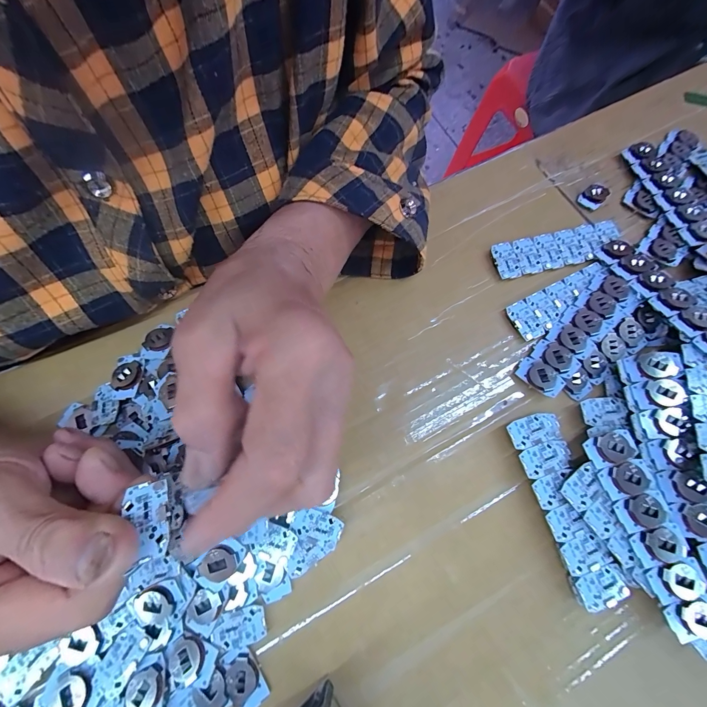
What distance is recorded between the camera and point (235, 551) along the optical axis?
18.2cm

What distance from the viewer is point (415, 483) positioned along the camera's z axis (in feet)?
0.697

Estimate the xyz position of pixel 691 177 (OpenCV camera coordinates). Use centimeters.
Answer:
(29.4, -15.3, 28.7)

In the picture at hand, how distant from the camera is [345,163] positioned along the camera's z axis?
8.13 inches

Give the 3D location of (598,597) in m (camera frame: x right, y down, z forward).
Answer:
(0.137, 0.137, 0.185)

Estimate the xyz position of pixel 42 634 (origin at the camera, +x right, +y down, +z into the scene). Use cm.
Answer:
(-10.9, 9.9, 11.6)

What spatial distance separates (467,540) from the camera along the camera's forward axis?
0.202 meters

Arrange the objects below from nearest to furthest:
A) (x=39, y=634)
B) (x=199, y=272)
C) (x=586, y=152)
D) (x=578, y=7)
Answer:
1. (x=39, y=634)
2. (x=199, y=272)
3. (x=586, y=152)
4. (x=578, y=7)

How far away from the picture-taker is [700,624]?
0.172 metres

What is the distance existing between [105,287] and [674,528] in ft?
1.201

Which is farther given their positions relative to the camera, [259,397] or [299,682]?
[299,682]

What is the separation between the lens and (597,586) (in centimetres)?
18.7

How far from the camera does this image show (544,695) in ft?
0.595

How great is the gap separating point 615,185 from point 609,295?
0.120 metres

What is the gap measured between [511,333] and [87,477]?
26.2cm

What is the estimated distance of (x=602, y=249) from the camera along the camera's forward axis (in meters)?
0.259

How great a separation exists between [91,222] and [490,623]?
32.3 centimetres

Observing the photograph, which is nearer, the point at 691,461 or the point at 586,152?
the point at 691,461

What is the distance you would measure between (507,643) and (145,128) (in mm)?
341

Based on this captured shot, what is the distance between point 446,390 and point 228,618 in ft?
0.615

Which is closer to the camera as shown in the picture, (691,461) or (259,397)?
(259,397)

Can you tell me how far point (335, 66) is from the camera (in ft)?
0.620

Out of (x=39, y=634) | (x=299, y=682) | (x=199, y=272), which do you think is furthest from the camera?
(x=199, y=272)
